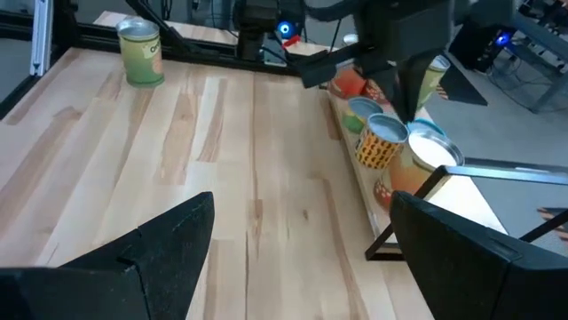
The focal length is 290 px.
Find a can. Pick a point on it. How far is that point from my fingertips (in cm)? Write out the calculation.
Where the fingertips would meet: at (309, 207), depth ≈ 10.9 cm
Can: at (138, 30), depth ≈ 48.8 cm
Forward = object depth − fingertip depth = 48.8 − 10.9 = 37.9 cm
Right of the fingertips ≈ -25.4 cm
Down from the fingertips ≈ -23.6 cm
Distance = √(forward² + right² + down²) = √(37.9² + (-25.4)² + (-23.6)²) = 51.4 cm
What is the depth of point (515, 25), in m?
2.869
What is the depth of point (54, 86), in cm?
49.7
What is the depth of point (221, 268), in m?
0.337
